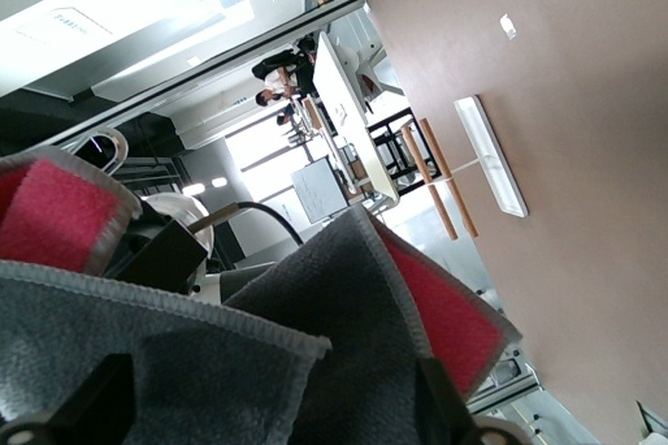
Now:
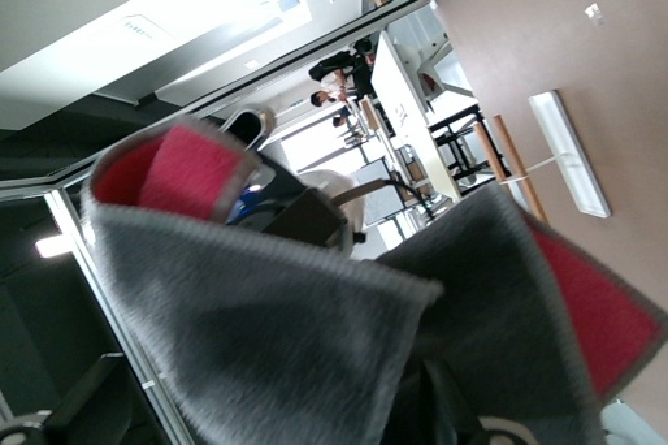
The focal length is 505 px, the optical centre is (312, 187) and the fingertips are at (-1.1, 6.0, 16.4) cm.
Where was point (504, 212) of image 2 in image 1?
[368, 238]
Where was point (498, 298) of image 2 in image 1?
[366, 325]
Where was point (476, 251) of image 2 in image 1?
[343, 278]
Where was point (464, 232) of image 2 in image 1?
[331, 259]
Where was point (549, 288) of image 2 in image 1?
[409, 310]
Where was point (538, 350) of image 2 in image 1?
[402, 375]
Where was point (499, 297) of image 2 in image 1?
[367, 324]
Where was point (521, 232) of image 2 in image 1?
[384, 257]
